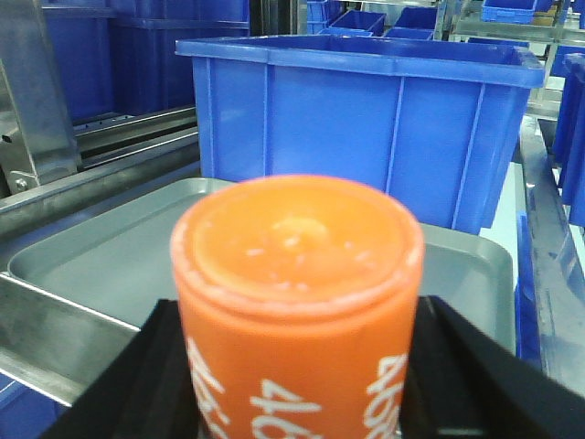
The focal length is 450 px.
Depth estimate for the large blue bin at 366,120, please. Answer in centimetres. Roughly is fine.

44 centimetres

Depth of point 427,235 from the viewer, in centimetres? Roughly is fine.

44 centimetres

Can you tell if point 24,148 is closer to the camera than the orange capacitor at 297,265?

no

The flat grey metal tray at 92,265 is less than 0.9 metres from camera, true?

yes

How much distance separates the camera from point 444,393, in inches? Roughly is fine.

3 inches

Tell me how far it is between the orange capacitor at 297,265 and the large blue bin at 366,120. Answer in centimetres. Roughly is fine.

38 centimetres

